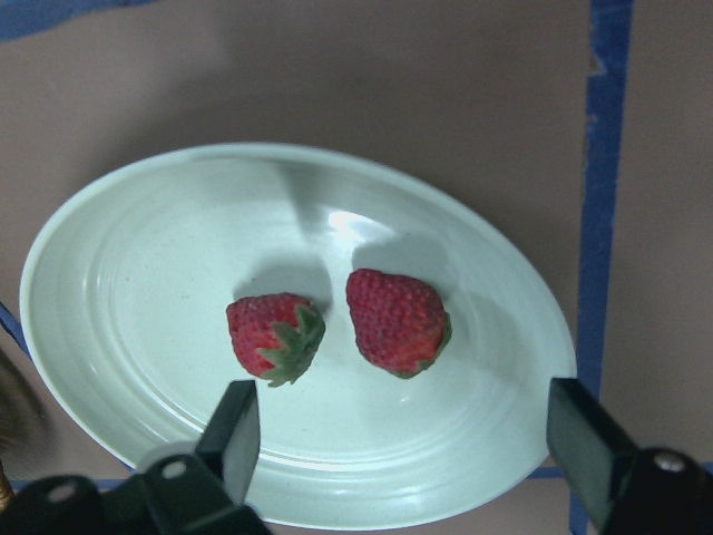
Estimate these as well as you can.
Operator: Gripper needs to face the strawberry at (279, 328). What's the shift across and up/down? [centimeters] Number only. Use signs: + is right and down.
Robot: [-4.0, -1.6]
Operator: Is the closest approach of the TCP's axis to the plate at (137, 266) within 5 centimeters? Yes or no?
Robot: No
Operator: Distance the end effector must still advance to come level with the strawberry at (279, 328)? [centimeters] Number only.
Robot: 1.3
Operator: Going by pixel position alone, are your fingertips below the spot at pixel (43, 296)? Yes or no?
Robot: Yes
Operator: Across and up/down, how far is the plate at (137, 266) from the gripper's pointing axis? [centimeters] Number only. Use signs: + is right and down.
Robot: [-9.1, -3.3]
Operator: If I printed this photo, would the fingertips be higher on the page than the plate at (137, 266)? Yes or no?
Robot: No
